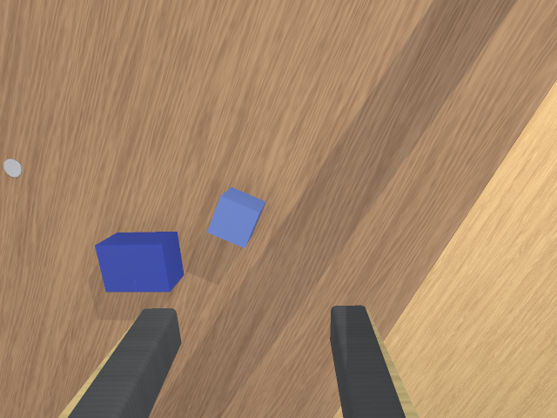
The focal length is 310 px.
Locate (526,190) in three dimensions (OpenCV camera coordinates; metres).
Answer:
(0.969, -0.072, 1.191)

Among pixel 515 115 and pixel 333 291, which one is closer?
pixel 515 115

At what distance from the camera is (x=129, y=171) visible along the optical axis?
0.42 meters

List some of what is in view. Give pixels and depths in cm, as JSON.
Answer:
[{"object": "coin", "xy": [12, 167], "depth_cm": 43.8}, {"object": "cube", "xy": [236, 217], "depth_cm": 37.0}, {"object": "box", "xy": [140, 261], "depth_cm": 40.4}]

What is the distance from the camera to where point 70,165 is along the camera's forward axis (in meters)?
0.43

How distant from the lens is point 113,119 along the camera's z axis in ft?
1.33

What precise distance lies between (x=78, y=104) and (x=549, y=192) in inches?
59.85

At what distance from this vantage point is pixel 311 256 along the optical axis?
0.43 m

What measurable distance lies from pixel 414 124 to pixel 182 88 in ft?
0.92

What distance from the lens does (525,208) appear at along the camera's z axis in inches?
47.67

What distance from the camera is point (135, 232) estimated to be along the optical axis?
447 mm

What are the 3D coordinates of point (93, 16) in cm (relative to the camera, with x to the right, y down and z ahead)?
(-21.5, -22.3, 37.4)

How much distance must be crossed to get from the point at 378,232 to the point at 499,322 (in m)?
1.36

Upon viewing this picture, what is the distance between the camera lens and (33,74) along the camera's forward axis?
40.1 centimetres

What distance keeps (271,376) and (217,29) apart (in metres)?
0.49

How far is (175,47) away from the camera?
37.2 cm
